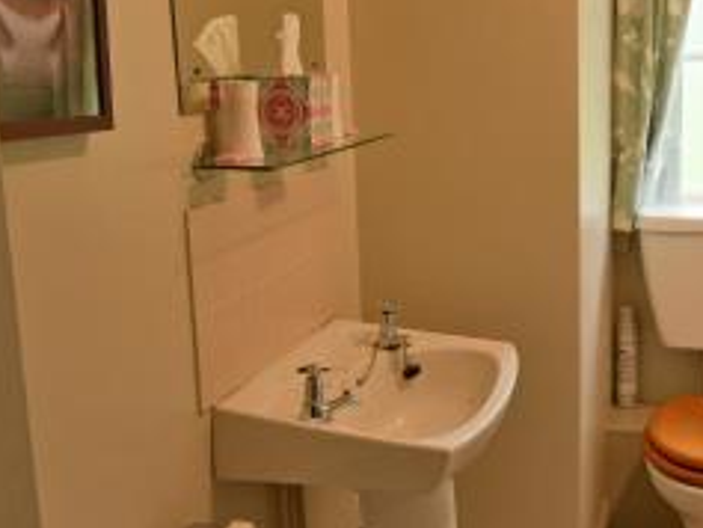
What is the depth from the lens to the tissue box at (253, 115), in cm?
158.8
